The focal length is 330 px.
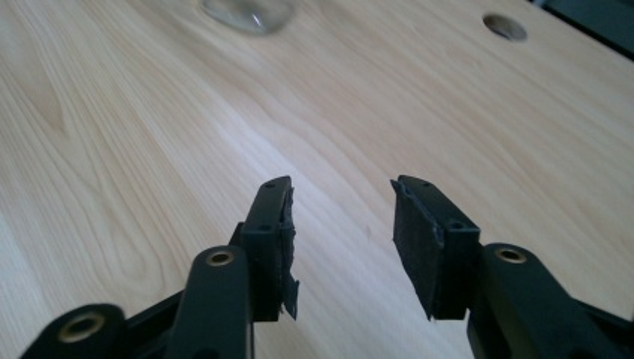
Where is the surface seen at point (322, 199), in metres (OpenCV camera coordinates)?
(0.003, 0.012, 0.191)

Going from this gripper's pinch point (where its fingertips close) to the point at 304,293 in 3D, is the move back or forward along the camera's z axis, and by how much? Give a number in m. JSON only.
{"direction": "forward", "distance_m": 0.047}

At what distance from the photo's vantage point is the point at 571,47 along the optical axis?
13.71 inches

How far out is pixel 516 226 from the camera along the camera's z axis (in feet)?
0.672

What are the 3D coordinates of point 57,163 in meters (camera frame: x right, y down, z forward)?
(-0.140, -0.008, 0.174)

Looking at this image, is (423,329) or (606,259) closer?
(423,329)

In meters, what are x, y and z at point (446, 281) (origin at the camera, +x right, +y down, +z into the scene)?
(0.030, 0.023, 0.074)

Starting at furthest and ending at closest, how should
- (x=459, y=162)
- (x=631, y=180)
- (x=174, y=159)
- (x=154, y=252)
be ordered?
1. (x=631, y=180)
2. (x=459, y=162)
3. (x=174, y=159)
4. (x=154, y=252)

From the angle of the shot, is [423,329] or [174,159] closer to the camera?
[423,329]

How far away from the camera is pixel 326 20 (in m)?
0.296

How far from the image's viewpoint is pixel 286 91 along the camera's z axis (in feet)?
0.772

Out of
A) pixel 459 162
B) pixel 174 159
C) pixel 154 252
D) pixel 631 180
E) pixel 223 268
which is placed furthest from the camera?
pixel 631 180

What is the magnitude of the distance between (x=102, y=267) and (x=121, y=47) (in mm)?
163

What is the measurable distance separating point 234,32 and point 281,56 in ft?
0.150

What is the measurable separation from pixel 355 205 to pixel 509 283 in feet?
0.437

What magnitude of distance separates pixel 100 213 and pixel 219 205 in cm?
5.8

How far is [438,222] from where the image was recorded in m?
0.074

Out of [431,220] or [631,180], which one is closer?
[431,220]

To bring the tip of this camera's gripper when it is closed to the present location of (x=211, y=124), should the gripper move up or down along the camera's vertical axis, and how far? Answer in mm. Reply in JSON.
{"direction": "up", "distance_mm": 41}

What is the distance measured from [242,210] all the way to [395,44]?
21.3 centimetres

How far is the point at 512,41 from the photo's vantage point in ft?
1.099

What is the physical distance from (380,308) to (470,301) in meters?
0.095

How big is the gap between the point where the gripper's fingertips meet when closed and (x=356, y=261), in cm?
7.3

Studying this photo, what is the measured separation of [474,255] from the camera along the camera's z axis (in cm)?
7.2

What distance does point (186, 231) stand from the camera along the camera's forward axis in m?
0.166

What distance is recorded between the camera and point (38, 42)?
8.67 inches

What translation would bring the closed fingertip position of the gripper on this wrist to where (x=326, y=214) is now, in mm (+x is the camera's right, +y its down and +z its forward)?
(-3, 14, 73)
